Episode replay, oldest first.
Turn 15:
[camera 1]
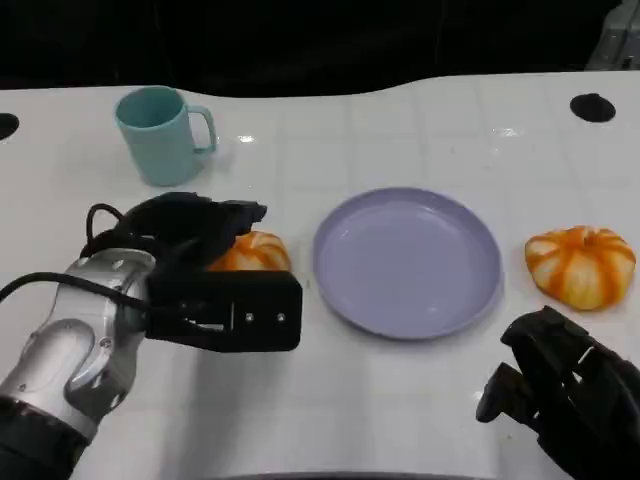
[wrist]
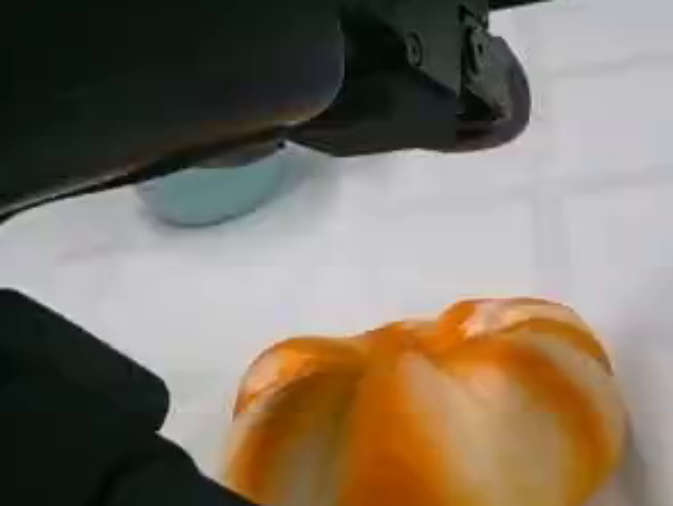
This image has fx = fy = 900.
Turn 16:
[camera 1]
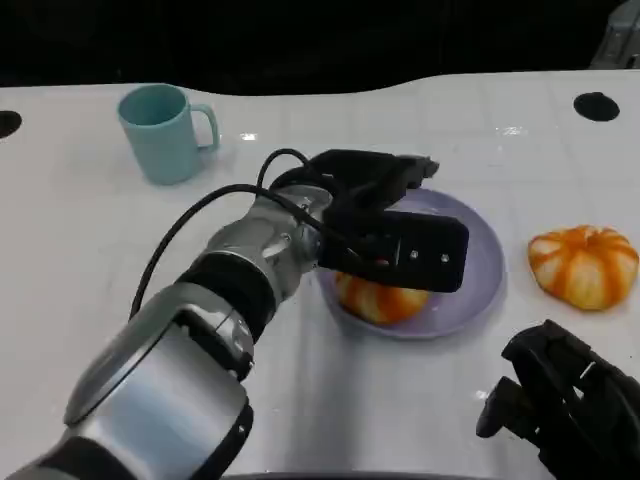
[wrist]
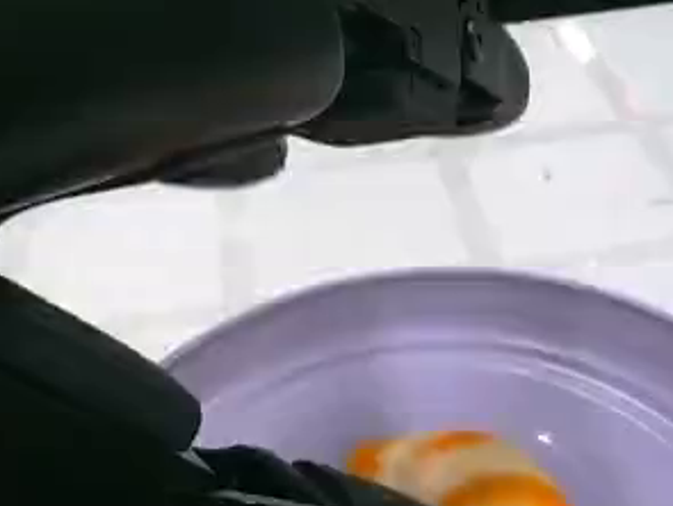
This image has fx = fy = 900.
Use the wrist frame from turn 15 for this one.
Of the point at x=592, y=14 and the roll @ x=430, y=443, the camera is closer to the roll @ x=430, y=443.
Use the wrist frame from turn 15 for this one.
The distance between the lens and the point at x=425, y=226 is thirty-four centimetres.
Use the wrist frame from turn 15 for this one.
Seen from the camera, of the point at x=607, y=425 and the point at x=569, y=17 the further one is the point at x=569, y=17.
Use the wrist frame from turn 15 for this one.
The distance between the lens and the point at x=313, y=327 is thirty-one centimetres.
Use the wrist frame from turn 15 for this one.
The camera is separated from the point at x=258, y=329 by thirty-two centimetres.
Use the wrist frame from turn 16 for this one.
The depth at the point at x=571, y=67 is forty-five centimetres.
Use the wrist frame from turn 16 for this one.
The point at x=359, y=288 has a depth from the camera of twenty-seven centimetres.
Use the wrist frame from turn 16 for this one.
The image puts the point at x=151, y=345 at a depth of thirty-one centimetres.
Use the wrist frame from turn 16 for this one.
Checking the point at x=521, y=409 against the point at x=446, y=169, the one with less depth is the point at x=521, y=409.
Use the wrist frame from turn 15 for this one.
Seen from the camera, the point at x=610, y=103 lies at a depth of thirty-eight centimetres.
